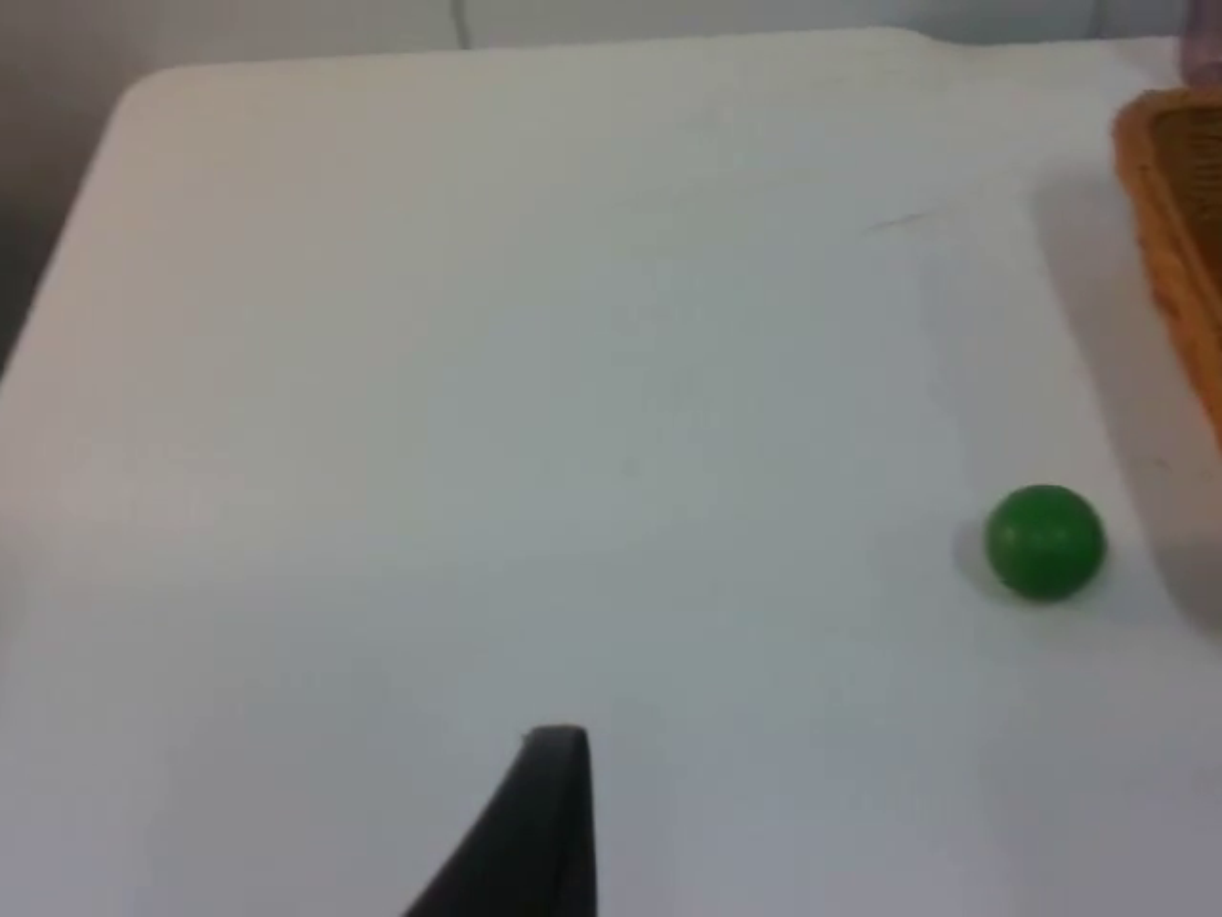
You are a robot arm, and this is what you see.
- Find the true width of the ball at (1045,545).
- roughly 1.8 inches
